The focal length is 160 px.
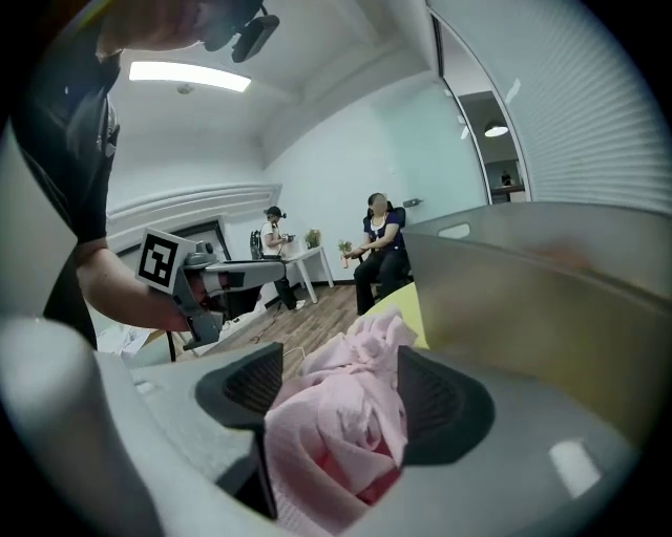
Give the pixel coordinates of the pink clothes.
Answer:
(334, 426)

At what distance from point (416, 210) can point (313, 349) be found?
191.3 cm

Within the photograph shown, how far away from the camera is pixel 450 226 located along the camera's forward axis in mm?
265

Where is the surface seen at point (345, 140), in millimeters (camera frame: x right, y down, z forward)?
(120, -1728, 1767)

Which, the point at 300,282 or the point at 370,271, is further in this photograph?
the point at 300,282

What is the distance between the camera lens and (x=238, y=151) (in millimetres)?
2359

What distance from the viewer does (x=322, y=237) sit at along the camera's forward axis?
2.64 metres

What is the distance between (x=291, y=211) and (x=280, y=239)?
906mm

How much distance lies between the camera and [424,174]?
147.6cm

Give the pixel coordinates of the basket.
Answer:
(545, 282)

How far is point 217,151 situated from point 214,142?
0.698 ft

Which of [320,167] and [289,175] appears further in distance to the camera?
[289,175]

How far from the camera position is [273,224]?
7.209 feet

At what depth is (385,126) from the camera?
1.45 m

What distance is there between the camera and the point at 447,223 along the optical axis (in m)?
0.26

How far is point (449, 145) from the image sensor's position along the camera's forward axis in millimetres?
1194

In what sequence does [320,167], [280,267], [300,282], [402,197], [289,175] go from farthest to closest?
[300,282] > [289,175] > [320,167] > [402,197] > [280,267]

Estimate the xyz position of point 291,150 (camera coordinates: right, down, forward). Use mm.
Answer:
(-775, -2029, 2275)

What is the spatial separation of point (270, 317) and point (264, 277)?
102.78 inches
